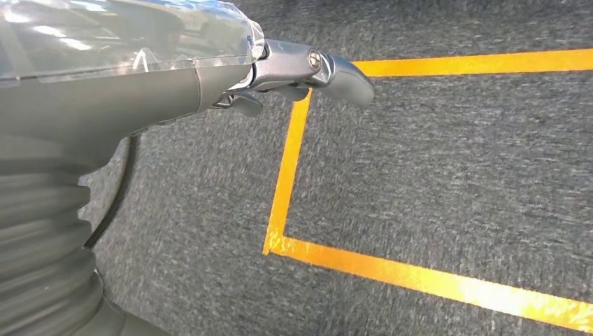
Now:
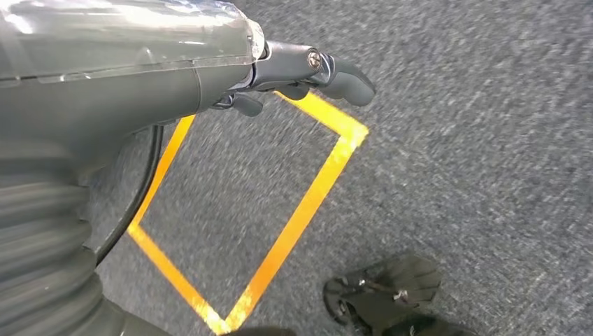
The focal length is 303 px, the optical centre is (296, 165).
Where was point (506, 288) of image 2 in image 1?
out of view
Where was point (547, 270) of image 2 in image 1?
out of view
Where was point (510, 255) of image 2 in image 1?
out of view
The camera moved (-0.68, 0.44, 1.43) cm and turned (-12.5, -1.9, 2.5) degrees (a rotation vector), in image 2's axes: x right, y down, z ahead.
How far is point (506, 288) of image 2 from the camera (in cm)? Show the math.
Same point in image 1: out of view, so can't triangulate
Estimated depth ≈ 32.2 cm
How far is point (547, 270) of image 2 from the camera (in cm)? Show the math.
Same point in image 1: out of view, so can't triangulate
Estimated depth ≈ 30.8 cm
